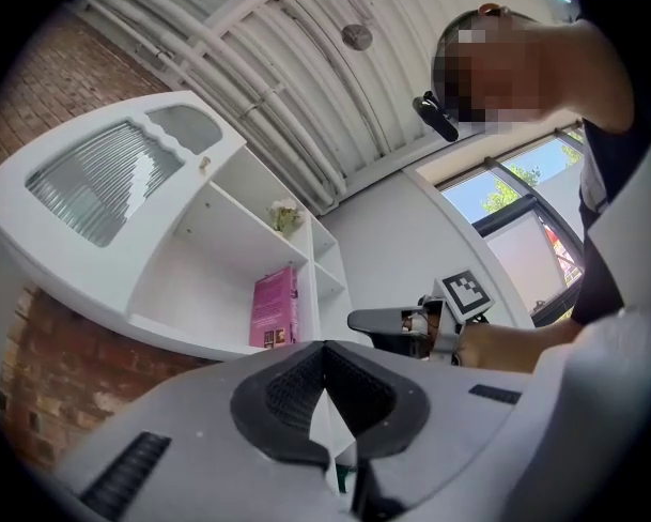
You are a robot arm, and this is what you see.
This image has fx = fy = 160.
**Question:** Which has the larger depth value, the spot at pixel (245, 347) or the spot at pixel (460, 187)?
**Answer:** the spot at pixel (460, 187)

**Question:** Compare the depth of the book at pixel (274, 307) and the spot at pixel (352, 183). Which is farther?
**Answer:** the spot at pixel (352, 183)

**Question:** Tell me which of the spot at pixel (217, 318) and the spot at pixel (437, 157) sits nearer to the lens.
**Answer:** the spot at pixel (217, 318)

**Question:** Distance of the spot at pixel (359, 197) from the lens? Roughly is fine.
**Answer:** 1.7 m

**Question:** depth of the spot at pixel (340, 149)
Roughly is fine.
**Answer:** 1.5 m

